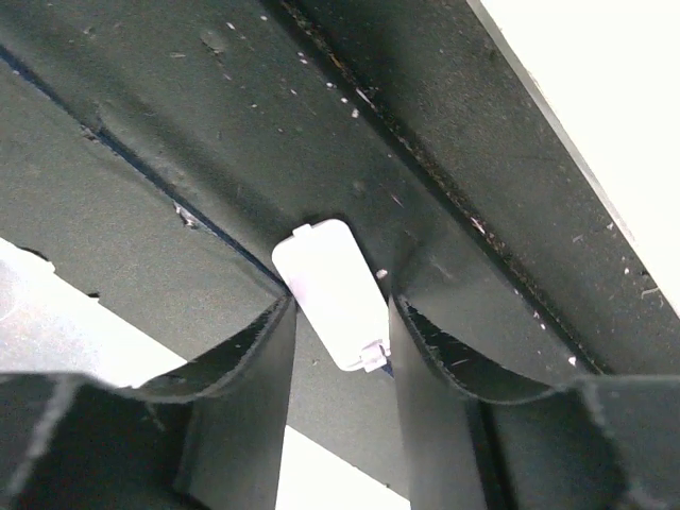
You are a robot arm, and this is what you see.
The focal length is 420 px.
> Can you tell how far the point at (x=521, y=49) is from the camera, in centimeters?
about 11.2cm
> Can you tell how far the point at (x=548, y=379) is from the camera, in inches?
about 6.9in
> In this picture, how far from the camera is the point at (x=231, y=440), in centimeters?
about 6.9cm
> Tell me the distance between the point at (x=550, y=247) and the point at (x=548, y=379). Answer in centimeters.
about 6.4cm
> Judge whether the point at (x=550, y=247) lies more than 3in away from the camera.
yes
